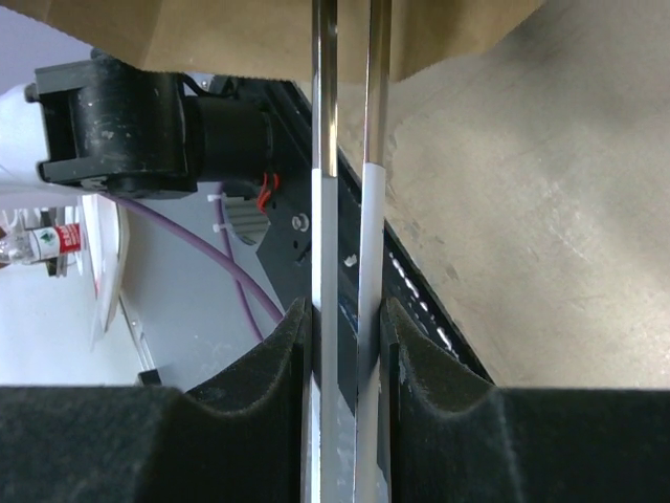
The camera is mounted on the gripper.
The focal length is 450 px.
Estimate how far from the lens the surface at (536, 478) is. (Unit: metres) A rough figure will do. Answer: 0.03
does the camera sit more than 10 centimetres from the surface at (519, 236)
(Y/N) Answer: Y
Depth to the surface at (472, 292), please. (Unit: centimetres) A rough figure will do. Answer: 24
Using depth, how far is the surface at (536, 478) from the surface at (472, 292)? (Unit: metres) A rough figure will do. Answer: 0.22
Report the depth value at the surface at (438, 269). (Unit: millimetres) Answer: 259
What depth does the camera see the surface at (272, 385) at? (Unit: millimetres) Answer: 78
